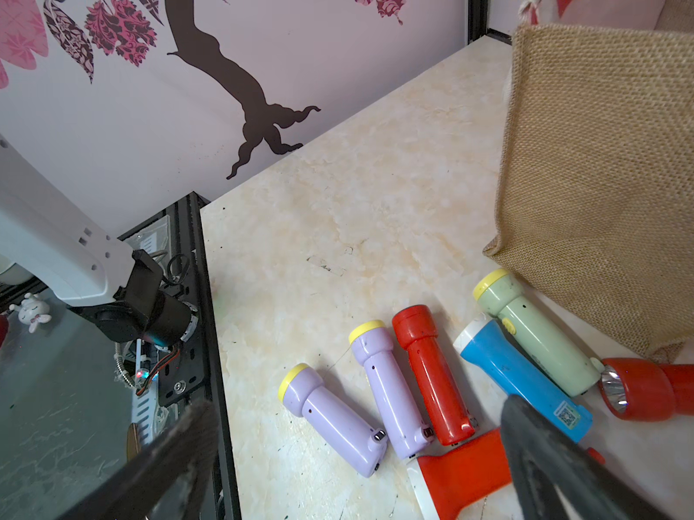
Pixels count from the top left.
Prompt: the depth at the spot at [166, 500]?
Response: Estimated at 8.2 cm.

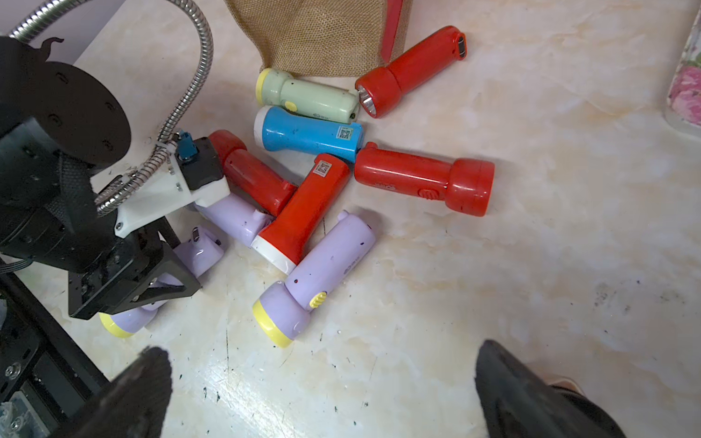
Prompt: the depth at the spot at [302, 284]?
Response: Estimated at 27.4 cm.

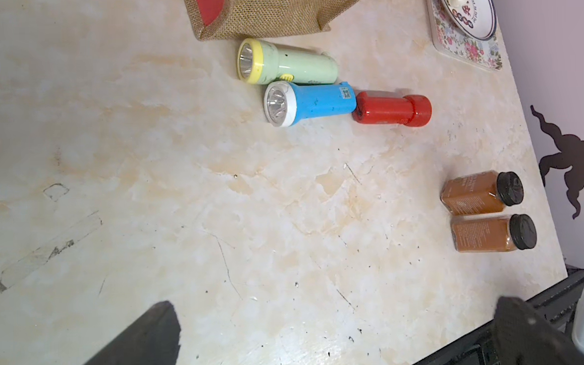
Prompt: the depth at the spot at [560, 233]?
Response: Estimated at 72.1 cm.

